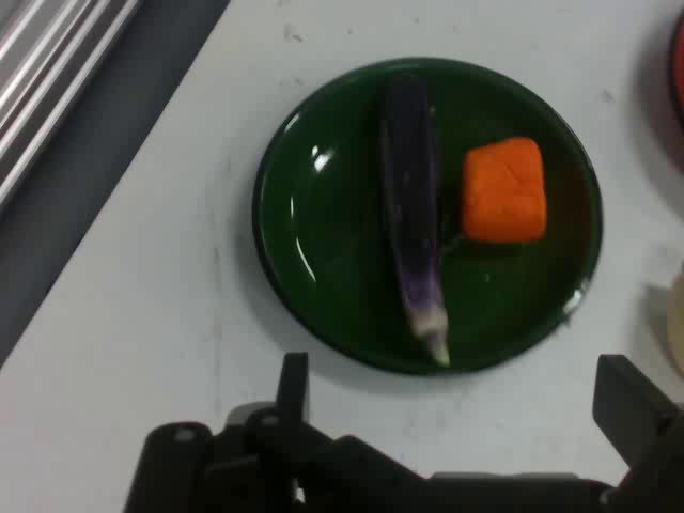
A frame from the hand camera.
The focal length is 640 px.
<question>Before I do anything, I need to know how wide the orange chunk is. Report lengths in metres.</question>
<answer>0.049 meters.</answer>
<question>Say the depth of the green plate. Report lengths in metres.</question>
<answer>0.427 meters.</answer>
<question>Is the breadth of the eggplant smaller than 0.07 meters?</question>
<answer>Yes.</answer>
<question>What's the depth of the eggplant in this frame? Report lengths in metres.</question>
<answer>0.396 meters.</answer>
